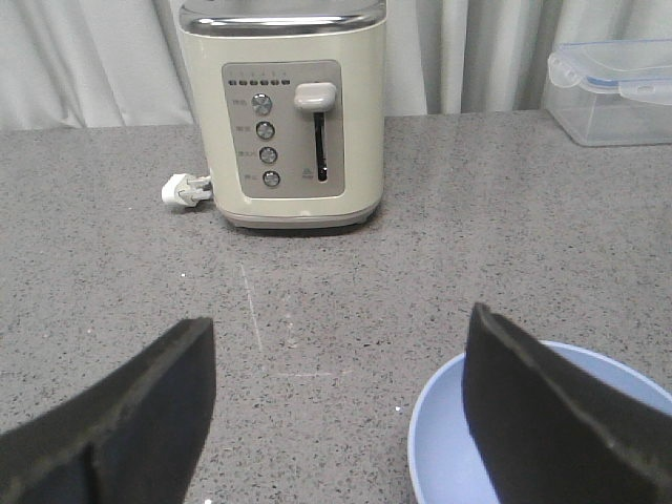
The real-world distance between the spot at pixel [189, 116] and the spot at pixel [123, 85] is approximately 82 millimeters.
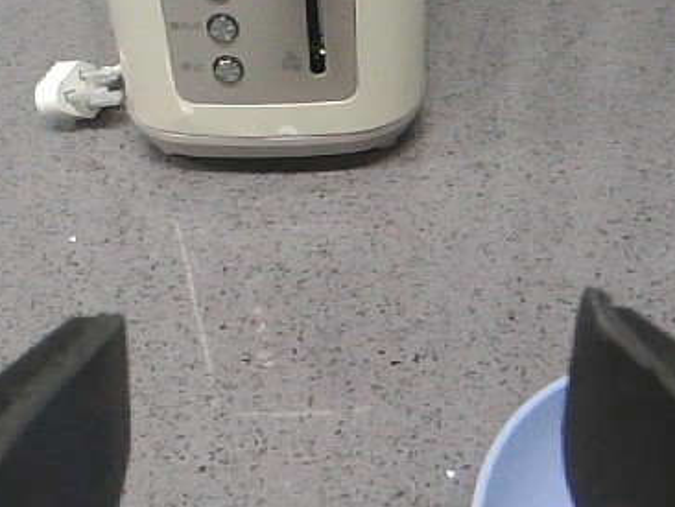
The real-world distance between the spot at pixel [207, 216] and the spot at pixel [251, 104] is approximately 56 millimeters.
